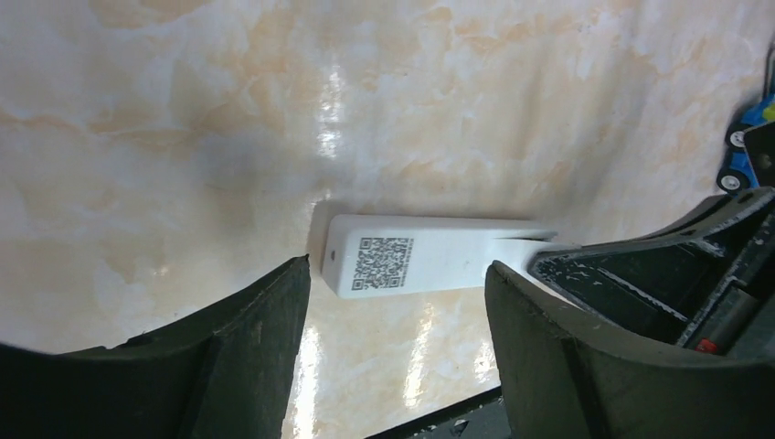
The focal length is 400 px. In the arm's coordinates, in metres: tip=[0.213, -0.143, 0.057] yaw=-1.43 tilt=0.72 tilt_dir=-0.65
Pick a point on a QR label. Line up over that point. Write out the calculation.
QR label: at (383, 251)
Where the gripper would land: (360, 244)
Error right in the image ~ 0.011 m
Error up in the image ~ -0.007 m
Image right, in the arm's axes = (cos(yaw), sin(yaw)) = (cos(-1.43), sin(-1.43)) = (0.140, -0.990)
Image up, in the arm's axes = (-sin(yaw), cos(yaw)) = (0.990, 0.140)
Move = error right * image right + error up * image up = 0.011 * (0.140, -0.990) + (-0.007) * (0.990, 0.140) = (-0.005, -0.012) m
Target = tip + move = (0.213, -0.143) + (-0.005, -0.012) = (0.208, -0.155) m
Length of the move = sqrt((-0.005)**2 + (-0.012)**2) = 0.013 m
Lined up before the move (within 0.02 m)? 0.013 < 0.02, so yes
